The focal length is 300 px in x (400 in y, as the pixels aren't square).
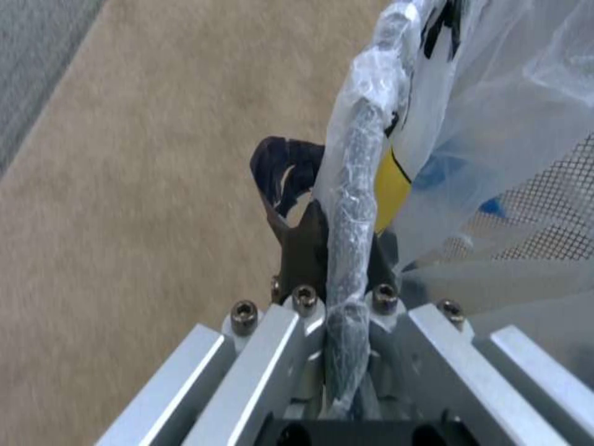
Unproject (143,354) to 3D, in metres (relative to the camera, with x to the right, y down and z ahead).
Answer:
(-0.194, 0.120, 0.376)

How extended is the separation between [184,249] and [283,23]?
38.3cm

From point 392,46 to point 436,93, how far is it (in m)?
0.040

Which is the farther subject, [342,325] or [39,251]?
[39,251]

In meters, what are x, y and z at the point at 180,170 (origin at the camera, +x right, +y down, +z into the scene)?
(-0.180, -0.065, 0.461)

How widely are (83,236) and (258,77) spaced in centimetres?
33.3

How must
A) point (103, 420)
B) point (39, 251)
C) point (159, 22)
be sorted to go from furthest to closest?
point (159, 22) → point (39, 251) → point (103, 420)

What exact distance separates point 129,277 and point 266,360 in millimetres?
394

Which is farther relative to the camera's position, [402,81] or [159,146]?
[159,146]

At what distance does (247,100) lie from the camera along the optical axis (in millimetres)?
516

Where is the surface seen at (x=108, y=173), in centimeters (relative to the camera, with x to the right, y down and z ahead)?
(-28.3, -5.9, 44.6)

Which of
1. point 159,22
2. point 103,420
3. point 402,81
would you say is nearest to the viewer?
point 402,81

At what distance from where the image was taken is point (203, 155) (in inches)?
18.62

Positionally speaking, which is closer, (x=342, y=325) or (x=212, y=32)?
(x=342, y=325)

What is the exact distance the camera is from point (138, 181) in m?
0.447

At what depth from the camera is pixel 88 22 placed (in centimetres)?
53.5

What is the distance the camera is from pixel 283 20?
588mm

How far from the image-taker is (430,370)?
0.261 feet

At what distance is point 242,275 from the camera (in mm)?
422

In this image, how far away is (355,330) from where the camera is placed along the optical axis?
9.6 cm

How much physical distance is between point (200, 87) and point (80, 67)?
200 millimetres

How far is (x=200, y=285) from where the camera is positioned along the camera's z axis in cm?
41.1

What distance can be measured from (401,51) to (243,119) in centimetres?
41.9
